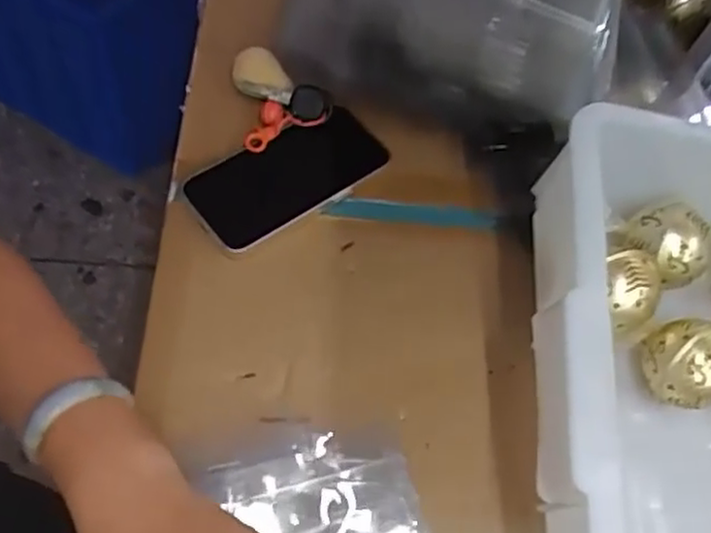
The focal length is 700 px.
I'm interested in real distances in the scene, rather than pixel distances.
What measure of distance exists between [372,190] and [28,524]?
0.390 m

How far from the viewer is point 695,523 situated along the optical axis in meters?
0.416

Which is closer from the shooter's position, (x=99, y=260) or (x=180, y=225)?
(x=180, y=225)

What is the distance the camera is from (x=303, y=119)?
0.518m

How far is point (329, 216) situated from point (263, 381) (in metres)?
0.134

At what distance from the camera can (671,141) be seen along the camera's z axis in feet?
1.351

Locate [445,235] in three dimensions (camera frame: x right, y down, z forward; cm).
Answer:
(6.7, -2.3, 51.3)

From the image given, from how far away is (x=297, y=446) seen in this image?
1.350 ft

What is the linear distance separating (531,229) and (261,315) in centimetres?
19.8

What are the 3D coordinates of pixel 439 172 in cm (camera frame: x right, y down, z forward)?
(6.4, -7.1, 52.6)

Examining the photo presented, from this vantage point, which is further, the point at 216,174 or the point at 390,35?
the point at 216,174

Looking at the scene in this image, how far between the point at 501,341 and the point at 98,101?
1.050 meters

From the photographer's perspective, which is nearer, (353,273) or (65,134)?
(353,273)

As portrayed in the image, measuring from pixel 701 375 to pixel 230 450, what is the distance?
0.280 metres

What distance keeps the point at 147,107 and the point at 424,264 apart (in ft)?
2.958

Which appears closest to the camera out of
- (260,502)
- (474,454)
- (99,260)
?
(260,502)

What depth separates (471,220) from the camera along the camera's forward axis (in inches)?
20.37

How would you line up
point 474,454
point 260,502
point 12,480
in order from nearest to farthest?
point 260,502 < point 474,454 < point 12,480

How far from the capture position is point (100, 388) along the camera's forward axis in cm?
36.6

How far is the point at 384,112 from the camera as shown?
51.8 centimetres

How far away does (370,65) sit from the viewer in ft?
1.587

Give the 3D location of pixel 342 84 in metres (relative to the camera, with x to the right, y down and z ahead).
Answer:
(-0.009, -0.134, 0.514)

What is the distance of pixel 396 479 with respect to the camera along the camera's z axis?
0.412 meters
